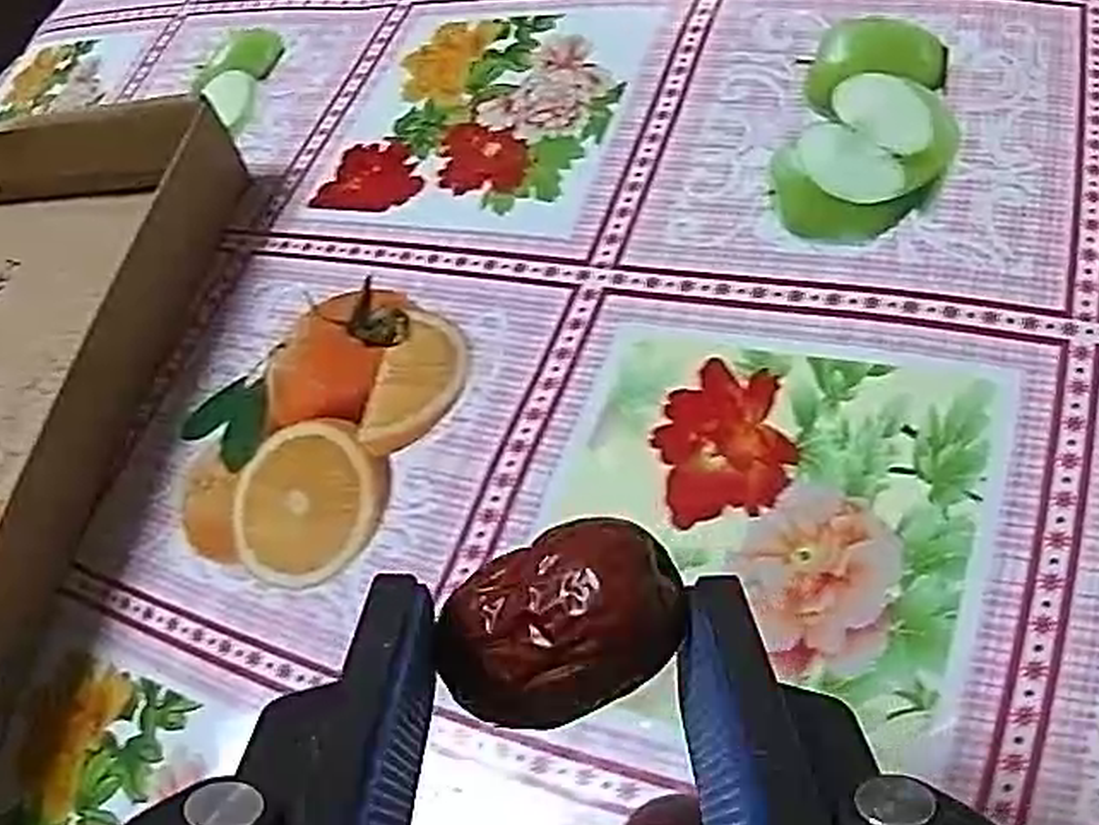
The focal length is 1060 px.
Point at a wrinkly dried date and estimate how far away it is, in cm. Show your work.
Position in the image: (558, 646)
Opposite edges: (517, 549), (603, 707)
Size in the image = √((603 − 517)² + (707 − 549)²) = 180 px
True size ≈ 2.1 cm
Depth = focal length × true size / size in the image = 1060 × 2.1 / 180 = 12.4 cm
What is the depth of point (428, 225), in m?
0.309
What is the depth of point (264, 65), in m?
0.395
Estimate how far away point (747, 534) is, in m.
0.217
